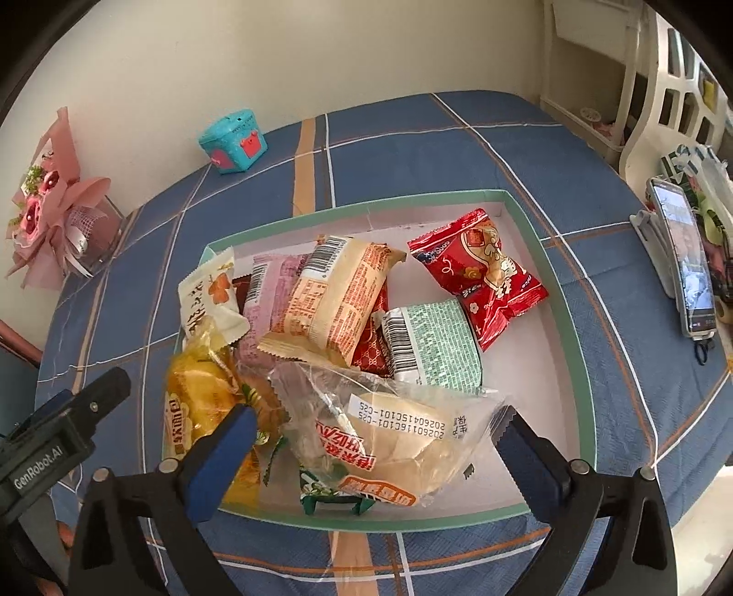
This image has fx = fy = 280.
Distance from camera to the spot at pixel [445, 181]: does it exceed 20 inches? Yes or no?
No.
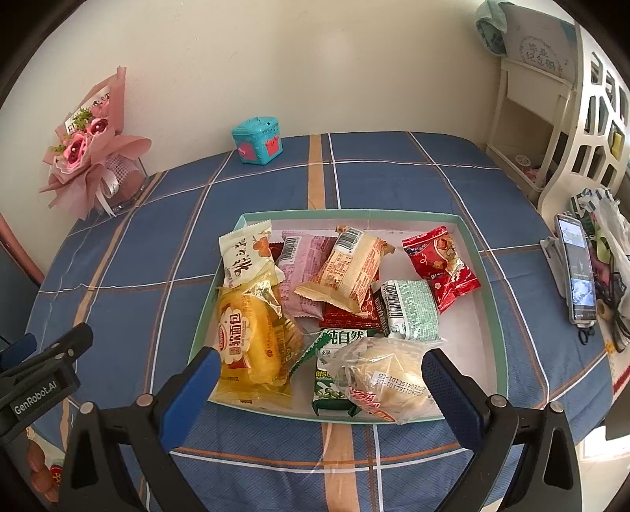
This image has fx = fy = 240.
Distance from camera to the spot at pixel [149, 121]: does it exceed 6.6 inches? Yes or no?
Yes.
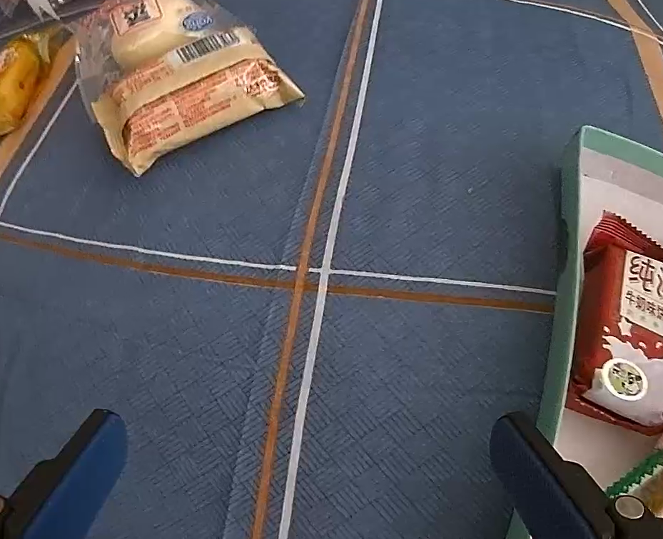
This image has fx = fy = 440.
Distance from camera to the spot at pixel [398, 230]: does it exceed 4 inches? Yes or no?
Yes.
